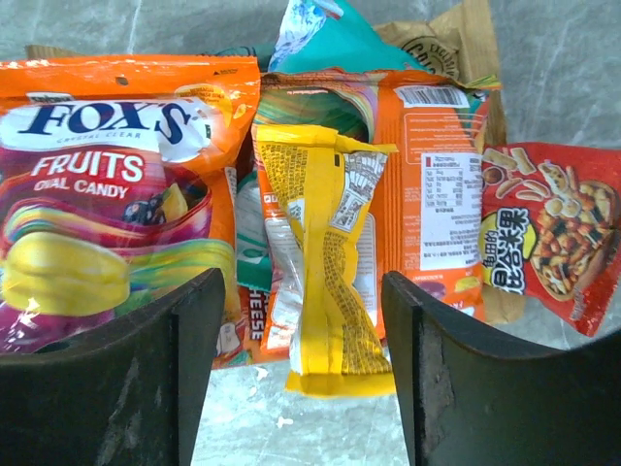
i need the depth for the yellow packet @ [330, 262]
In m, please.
Approximately 0.167 m
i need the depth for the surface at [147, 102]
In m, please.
Approximately 0.171 m
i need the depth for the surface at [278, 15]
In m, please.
Approximately 0.273 m
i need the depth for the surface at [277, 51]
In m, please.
Approximately 0.202 m
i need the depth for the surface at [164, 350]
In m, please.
Approximately 0.090 m
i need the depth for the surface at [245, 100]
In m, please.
Approximately 0.176 m
